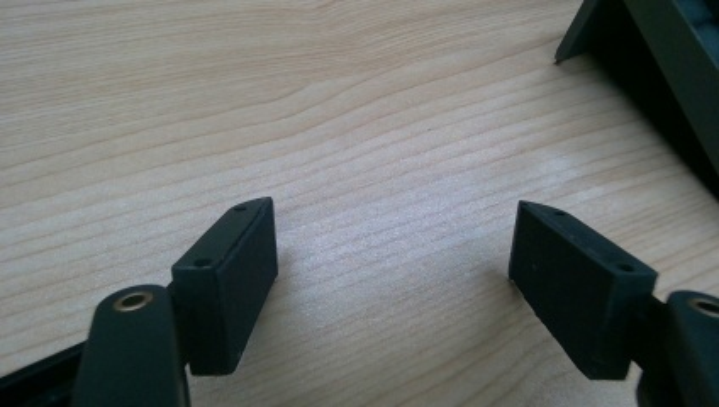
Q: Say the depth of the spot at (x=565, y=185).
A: about 12.6 cm
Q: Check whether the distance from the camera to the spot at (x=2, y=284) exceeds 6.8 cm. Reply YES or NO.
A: YES
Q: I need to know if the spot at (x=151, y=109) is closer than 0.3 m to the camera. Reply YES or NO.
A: YES
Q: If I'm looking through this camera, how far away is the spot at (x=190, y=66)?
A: about 14.6 cm
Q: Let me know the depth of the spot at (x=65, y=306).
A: about 10.0 cm
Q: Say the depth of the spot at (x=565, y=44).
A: about 14.8 cm
